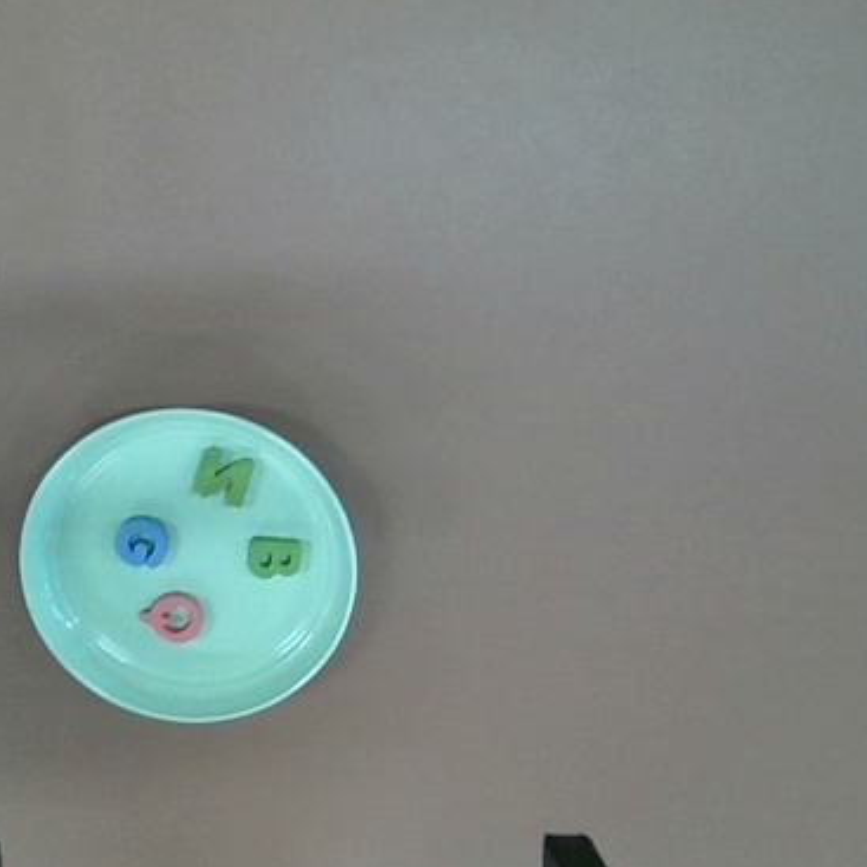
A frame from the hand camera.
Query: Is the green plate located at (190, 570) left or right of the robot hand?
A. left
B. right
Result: A
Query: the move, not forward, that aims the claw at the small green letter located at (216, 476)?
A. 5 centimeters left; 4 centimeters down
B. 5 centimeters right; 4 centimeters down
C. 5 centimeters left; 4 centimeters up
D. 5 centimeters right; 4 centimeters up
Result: C
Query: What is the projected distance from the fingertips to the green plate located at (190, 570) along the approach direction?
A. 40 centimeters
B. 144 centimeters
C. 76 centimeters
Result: A
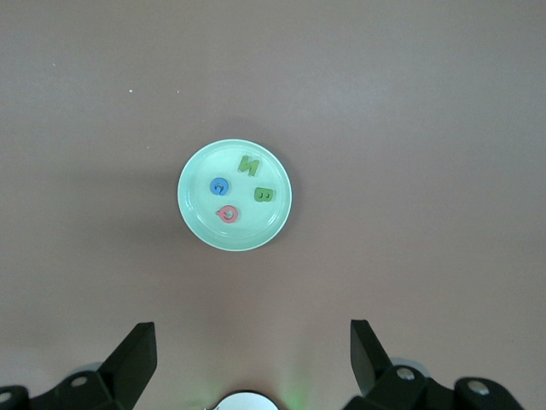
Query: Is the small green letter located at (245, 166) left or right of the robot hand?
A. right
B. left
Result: B
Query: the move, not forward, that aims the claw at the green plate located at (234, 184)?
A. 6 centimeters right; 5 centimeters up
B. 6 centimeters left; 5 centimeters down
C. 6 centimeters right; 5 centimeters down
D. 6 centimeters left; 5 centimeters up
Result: D
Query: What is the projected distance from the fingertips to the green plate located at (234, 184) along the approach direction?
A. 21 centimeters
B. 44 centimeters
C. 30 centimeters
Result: B
